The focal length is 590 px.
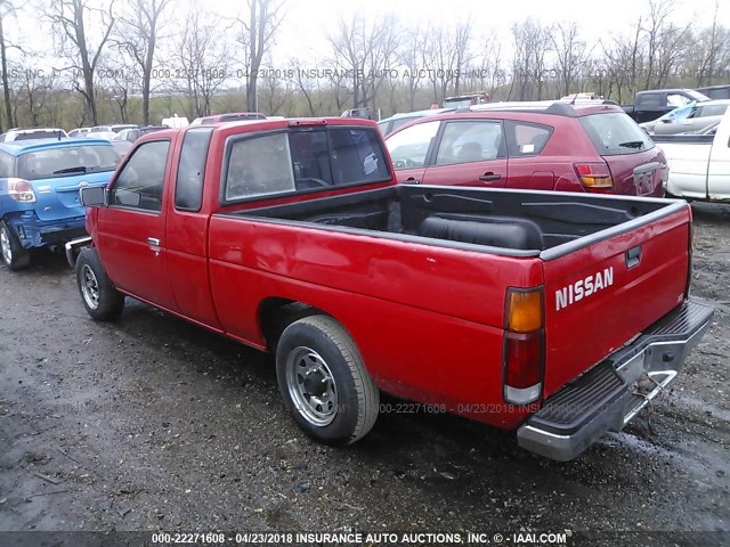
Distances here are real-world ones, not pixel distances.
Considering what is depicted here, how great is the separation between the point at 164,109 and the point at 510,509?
168 ft

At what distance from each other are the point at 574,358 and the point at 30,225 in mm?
7319

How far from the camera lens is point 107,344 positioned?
512 centimetres

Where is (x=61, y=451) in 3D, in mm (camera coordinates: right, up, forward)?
(-1798, -1056, 3479)

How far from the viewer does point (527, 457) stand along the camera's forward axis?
3.21 meters

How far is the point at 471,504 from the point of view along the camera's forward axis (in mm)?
2852

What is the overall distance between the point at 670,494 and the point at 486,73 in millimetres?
42766

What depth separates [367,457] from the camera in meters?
3.28

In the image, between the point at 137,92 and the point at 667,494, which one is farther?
the point at 137,92

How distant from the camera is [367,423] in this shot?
3160mm

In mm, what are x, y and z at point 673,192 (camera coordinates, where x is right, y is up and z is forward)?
(4891, 1293, 9320)

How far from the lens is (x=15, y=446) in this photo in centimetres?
356

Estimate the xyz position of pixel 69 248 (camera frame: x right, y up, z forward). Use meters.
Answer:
(-3.01, 0.25, 5.98)

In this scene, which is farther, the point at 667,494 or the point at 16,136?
the point at 16,136

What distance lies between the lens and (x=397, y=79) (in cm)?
4184

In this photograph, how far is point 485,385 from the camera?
244 centimetres

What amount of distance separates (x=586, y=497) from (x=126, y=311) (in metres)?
4.73

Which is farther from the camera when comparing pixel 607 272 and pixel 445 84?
pixel 445 84

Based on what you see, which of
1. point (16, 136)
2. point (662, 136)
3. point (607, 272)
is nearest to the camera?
point (607, 272)

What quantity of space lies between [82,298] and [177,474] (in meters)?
3.24

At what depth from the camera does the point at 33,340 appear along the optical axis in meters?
5.34

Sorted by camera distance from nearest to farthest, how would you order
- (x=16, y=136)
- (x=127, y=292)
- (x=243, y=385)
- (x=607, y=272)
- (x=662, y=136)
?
(x=607, y=272) → (x=243, y=385) → (x=127, y=292) → (x=662, y=136) → (x=16, y=136)

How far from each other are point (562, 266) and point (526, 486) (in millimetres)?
1263
